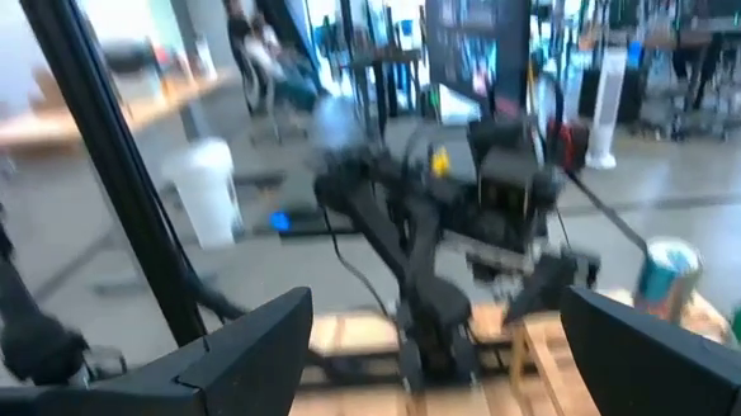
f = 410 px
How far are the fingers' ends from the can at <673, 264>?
0.392 m.

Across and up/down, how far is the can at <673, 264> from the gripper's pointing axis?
0.257 m to the right / 0.117 m down.

